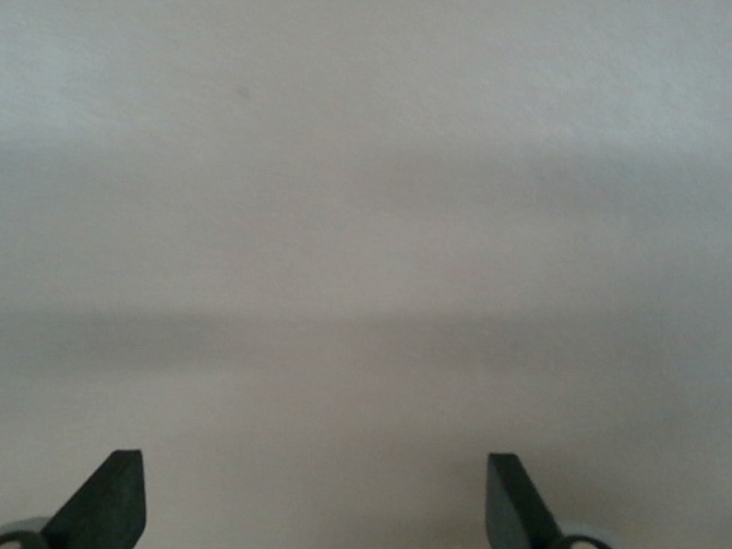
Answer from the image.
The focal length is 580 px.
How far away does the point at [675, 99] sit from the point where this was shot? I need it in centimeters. 29.8 centimeters
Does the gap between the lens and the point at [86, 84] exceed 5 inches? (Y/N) Y
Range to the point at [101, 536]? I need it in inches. 4.9 inches
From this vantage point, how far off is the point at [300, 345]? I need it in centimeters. 31.2 centimeters
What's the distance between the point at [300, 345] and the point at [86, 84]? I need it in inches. 6.6 inches
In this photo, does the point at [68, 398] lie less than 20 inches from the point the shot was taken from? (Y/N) Y
